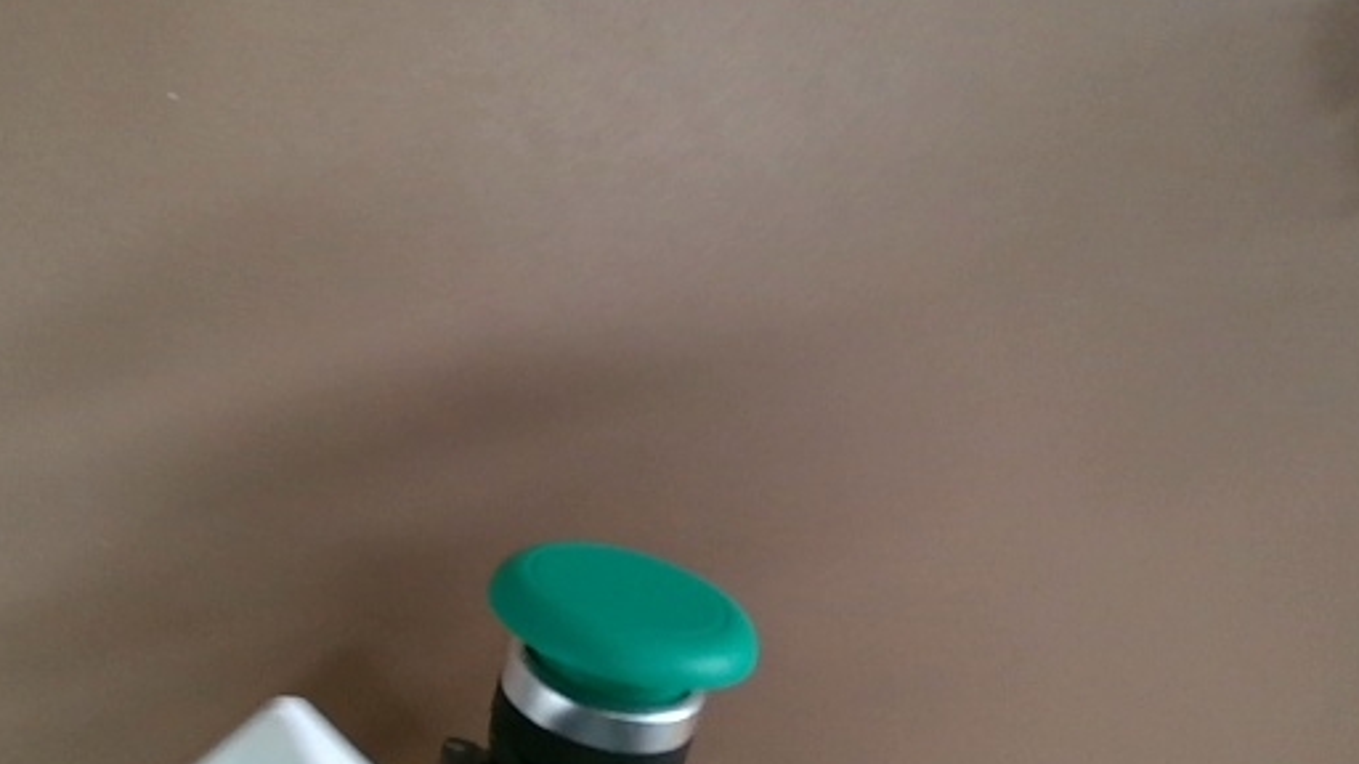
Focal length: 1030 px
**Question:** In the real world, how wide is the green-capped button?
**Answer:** Approx. 1.5 inches

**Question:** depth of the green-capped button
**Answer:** Approx. 5.3 inches

